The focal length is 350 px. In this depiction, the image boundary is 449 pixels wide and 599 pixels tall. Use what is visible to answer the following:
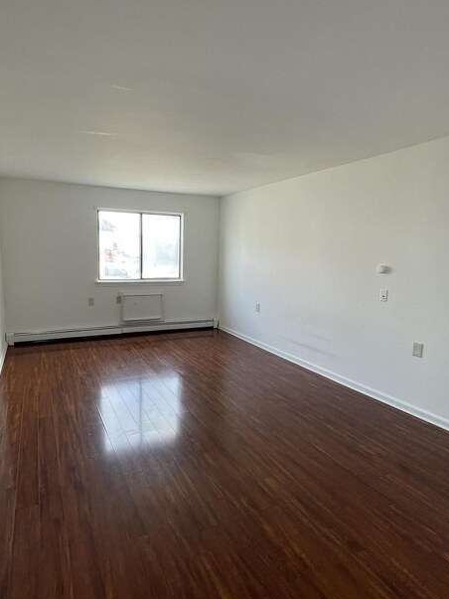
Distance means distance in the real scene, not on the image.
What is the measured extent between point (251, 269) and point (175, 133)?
285 centimetres

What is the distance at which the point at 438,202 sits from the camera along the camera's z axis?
3.02 meters

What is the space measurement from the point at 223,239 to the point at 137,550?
4982mm

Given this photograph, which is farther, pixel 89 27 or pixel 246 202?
pixel 246 202

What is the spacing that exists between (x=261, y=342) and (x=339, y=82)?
3.71m

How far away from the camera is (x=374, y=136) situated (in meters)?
2.90

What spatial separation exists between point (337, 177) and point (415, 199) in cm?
93

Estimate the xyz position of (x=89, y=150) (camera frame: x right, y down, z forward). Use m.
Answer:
(-1.29, -1.42, 3.24)

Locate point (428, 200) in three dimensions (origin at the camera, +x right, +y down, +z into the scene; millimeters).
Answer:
(1654, -821, 3087)

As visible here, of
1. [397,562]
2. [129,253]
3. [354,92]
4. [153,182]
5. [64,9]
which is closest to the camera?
[64,9]

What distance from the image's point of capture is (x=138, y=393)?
341 cm

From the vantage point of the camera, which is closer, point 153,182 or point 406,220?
point 406,220

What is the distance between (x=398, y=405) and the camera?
3.38 metres

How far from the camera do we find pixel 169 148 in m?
3.17

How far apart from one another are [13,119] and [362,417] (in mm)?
3636

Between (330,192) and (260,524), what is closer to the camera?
(260,524)

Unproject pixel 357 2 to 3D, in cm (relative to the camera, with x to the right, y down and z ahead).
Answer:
(48, -110, 136)

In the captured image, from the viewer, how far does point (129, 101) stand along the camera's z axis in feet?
7.14

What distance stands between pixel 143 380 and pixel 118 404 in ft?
2.03

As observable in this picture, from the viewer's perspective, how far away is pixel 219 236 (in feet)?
20.3

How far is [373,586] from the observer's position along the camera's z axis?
1.57m

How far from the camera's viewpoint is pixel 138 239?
5642 mm

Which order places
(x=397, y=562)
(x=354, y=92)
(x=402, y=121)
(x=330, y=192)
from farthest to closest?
(x=330, y=192)
(x=402, y=121)
(x=354, y=92)
(x=397, y=562)
